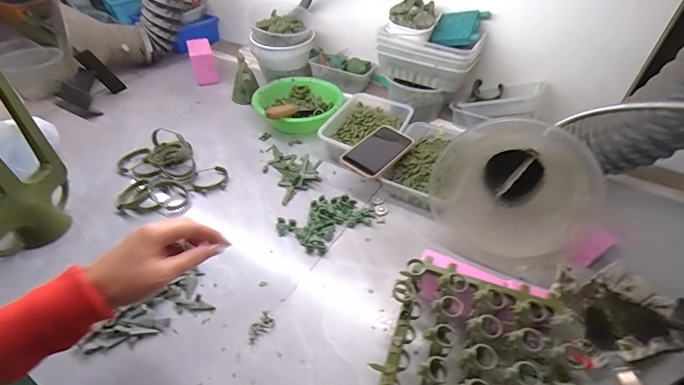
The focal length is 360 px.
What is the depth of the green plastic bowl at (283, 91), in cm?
85.0
